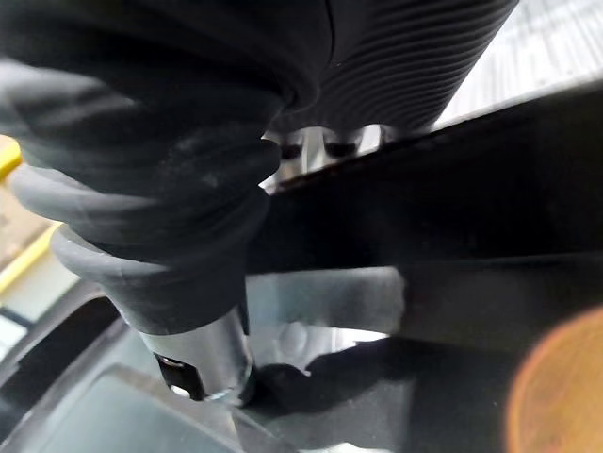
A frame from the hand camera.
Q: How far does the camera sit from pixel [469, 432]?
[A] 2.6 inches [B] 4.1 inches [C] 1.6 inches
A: [A]
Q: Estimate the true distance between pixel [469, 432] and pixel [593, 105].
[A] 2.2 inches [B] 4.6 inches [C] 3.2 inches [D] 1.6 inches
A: [C]
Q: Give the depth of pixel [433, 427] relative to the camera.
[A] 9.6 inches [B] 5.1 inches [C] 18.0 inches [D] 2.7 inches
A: [D]
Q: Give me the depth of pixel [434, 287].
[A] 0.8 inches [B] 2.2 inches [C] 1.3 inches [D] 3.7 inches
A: [D]
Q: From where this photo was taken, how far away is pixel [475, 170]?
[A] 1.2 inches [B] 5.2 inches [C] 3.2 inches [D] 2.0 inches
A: [C]
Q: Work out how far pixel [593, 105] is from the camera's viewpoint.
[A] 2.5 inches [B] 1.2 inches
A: [A]
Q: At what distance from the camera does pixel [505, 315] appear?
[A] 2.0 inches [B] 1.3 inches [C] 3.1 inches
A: [C]
